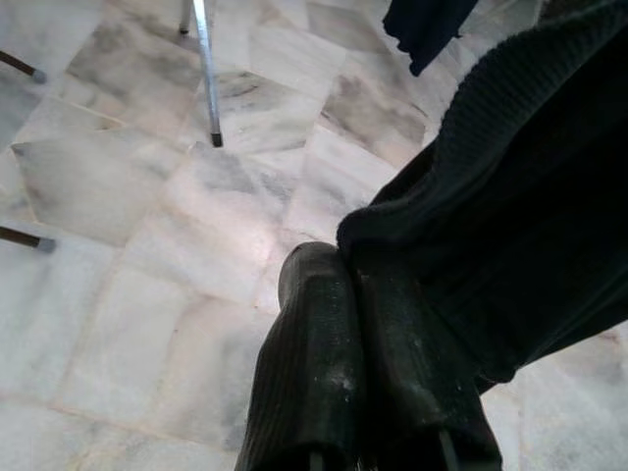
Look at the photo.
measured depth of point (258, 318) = 0.760 metres
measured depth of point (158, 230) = 0.790 metres
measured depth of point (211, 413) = 0.655 metres
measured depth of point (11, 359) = 0.611 metres
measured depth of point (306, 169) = 0.971 metres
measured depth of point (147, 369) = 0.662 metres
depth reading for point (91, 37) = 1.003 metres
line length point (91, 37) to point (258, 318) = 0.849 metres
